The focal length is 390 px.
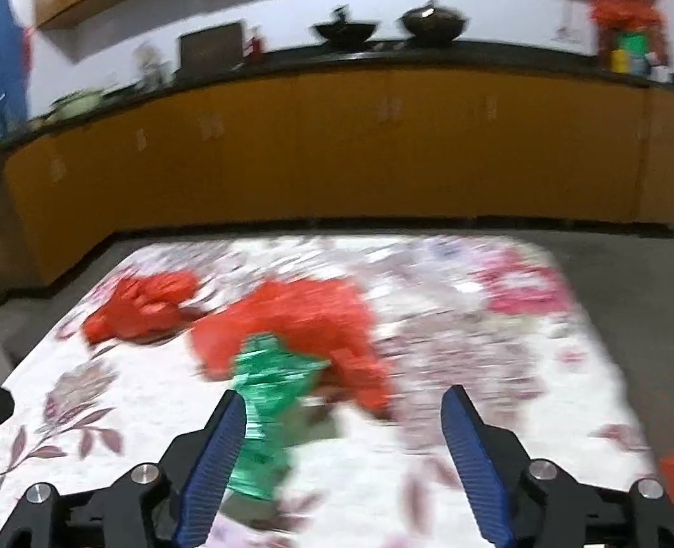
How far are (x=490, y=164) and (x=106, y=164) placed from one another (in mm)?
1852

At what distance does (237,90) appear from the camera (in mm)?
1494

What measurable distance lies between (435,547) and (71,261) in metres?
2.015

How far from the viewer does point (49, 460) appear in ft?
0.690

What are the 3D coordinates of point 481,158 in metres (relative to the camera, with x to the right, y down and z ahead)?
(0.593, -0.484, 1.491)

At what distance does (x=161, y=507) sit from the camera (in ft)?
0.199

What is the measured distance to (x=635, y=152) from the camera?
1.314 meters

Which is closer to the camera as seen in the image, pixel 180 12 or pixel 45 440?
pixel 45 440

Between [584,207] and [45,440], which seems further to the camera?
[584,207]

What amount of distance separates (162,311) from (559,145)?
163.5 centimetres

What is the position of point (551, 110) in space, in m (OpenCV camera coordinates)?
(0.874, -0.688, 1.331)

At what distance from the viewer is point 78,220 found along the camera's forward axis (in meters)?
1.650

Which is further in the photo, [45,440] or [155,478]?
[45,440]

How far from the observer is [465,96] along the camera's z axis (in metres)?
1.379

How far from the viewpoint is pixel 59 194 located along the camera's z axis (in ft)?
4.947

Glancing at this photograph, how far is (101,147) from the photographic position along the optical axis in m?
1.681

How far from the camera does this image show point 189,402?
268 mm

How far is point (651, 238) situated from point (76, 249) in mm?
2897

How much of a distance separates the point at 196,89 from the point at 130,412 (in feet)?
5.310

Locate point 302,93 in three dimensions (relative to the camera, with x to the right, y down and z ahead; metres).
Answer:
(-0.144, -0.739, 1.471)

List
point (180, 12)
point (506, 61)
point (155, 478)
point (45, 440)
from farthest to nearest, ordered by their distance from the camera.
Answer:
point (180, 12), point (506, 61), point (45, 440), point (155, 478)

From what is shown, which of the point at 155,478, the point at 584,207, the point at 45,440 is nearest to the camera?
the point at 155,478

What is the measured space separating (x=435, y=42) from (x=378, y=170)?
0.674m
